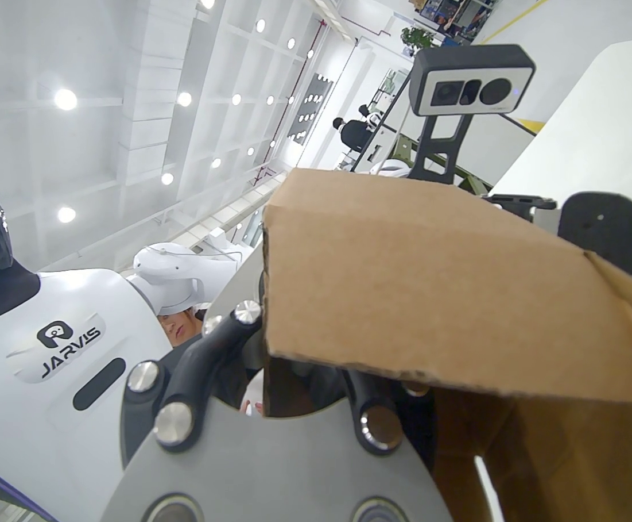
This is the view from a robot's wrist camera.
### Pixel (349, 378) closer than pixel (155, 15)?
yes

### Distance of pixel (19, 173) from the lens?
2.585 m

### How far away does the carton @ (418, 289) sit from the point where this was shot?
0.062 m

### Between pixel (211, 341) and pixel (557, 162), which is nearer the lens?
pixel (211, 341)

